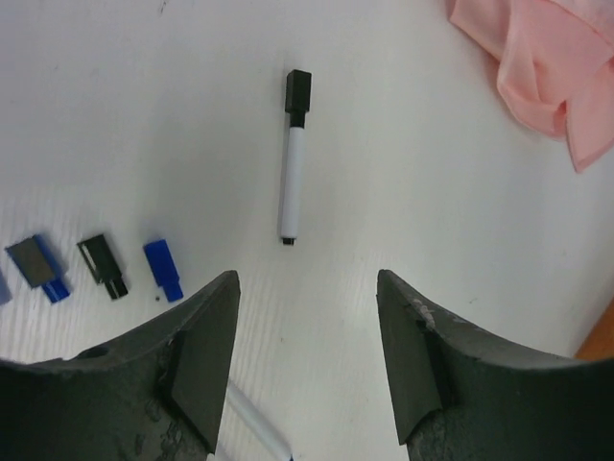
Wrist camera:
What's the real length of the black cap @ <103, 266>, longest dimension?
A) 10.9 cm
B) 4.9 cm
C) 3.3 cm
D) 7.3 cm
C
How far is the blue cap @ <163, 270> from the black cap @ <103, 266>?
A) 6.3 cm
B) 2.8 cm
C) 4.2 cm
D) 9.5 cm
B
